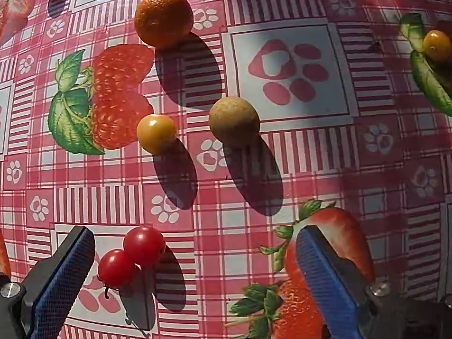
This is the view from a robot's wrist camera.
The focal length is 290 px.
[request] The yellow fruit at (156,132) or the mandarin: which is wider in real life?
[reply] mandarin
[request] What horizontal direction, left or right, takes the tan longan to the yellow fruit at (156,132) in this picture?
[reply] left
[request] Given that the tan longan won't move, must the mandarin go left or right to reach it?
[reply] right
